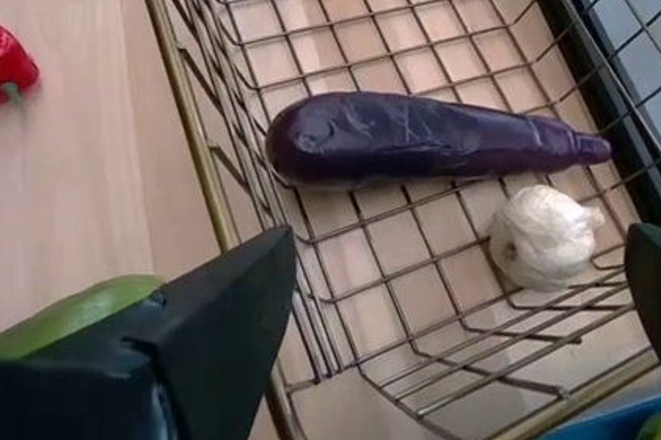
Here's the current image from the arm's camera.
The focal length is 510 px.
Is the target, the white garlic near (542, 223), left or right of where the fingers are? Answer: right
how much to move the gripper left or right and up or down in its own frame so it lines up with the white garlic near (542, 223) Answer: right by 4.7 cm / down by 4.2 cm
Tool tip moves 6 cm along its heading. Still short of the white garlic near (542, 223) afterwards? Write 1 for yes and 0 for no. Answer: 1
